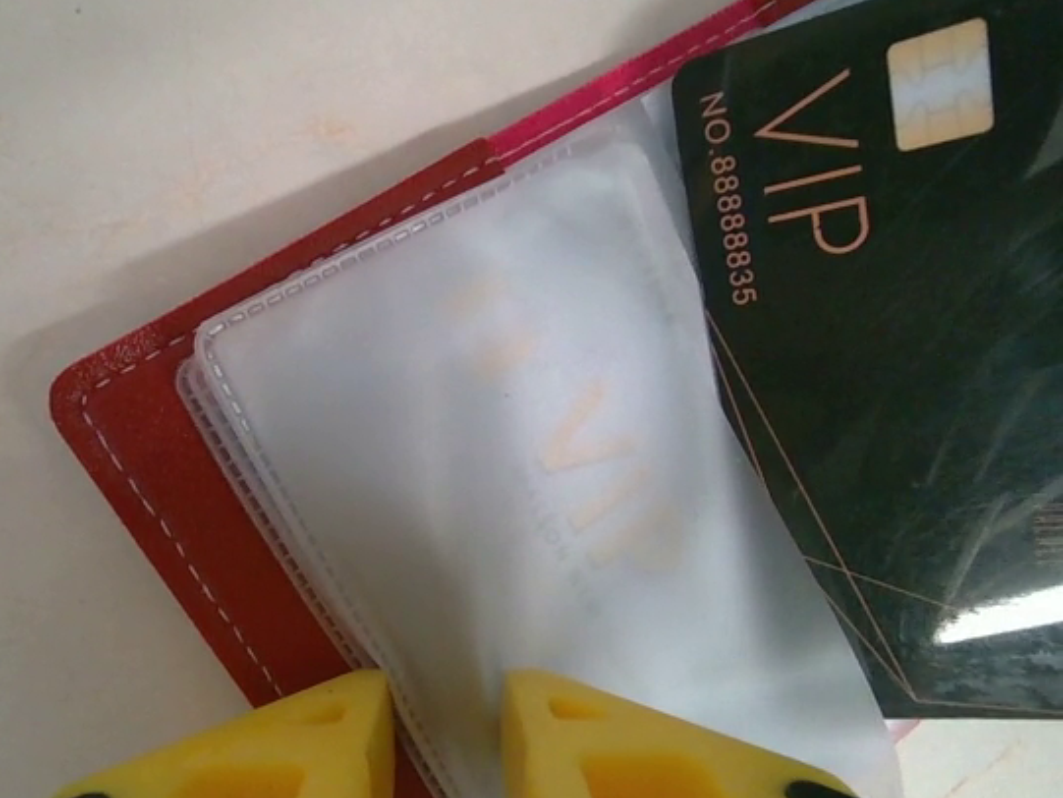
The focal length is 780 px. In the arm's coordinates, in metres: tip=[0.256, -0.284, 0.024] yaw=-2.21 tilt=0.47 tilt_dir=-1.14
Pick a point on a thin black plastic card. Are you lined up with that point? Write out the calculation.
Thin black plastic card: pixel (906, 342)
Spot straight below the gripper: (448, 709)
Gap right in the image ≈ 0.051 m
Gap up in the image ≈ 0.043 m
Image right, in the arm's axes = (cos(yaw), sin(yaw)) = (cos(-2.21), sin(-2.21)) = (-0.597, -0.803)
Image up, in the arm's axes = (-sin(yaw), cos(yaw)) = (0.803, -0.597)
Move = gap right × image right + gap up × image up = 0.051 × (-0.597, -0.803) + 0.043 × (0.803, -0.597) = (0.004, -0.067) m
Target = tip + move = (0.256, -0.284) + (0.004, -0.067) = (0.260, -0.351) m
Distance to move = √(0.004² + (-0.067)²) = 0.067 m
Lined up (within 0.02 m)? 0.067 ≥ 0.02, so no
